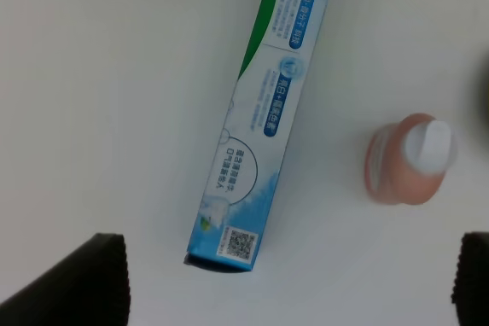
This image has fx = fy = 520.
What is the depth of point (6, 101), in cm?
38.0
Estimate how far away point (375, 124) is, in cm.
39.4
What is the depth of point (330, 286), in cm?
37.7
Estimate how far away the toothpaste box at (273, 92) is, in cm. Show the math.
Physical size ≈ 4.0 cm
Endpoints: (237, 82), (298, 100)
Size in pixels = √((298 − 237)² + (100 − 82)²) = 64 px
Depth = focal length × physical size ÷ size in pixels = 520 × 4.0 ÷ 64 = 32.5 cm
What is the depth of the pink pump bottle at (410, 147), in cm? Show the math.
Physical size ≈ 5.1 cm
Endpoints: (410, 116), (410, 204)
Size in pixels = 204 − 116 = 88 px
Depth = focal length × physical size ÷ size in pixels = 520 × 5.1 ÷ 88 = 30.1 cm
